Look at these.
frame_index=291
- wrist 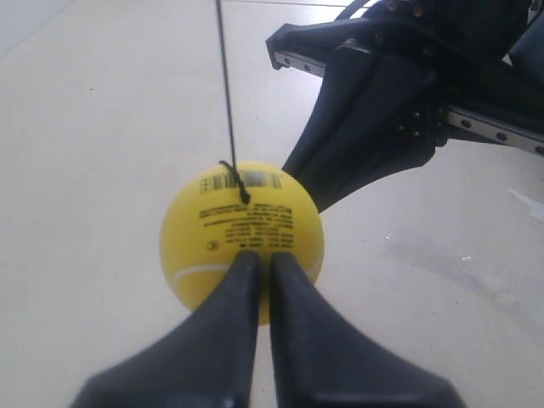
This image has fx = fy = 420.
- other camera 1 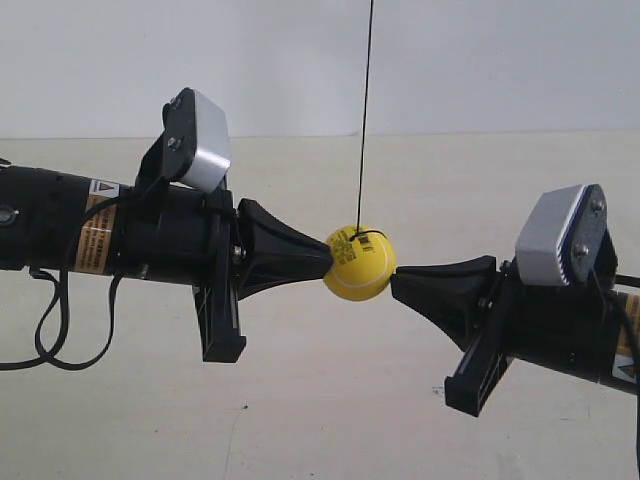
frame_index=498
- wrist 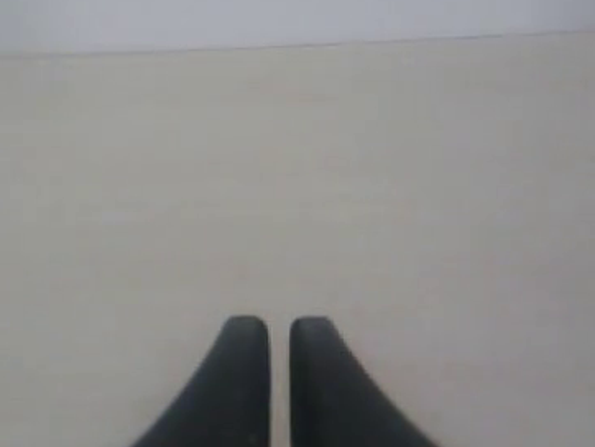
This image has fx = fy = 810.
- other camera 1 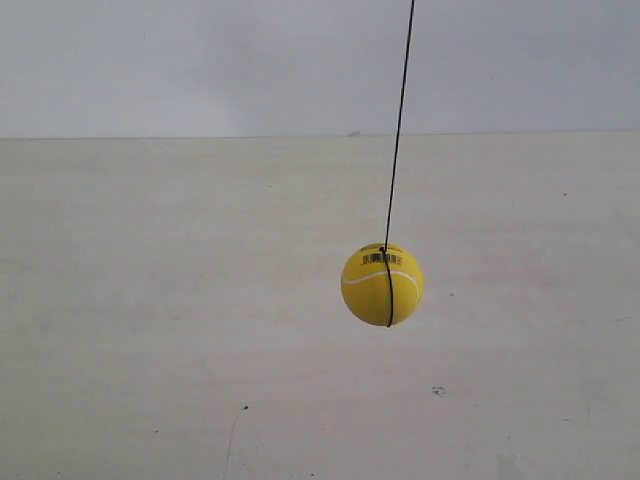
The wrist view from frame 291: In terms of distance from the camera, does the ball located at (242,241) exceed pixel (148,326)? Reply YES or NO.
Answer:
NO
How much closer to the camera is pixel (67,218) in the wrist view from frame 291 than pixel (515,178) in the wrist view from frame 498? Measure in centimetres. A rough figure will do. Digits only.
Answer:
8
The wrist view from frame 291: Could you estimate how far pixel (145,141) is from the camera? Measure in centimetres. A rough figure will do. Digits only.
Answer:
46
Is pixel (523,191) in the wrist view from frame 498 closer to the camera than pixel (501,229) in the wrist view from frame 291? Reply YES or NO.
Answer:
NO
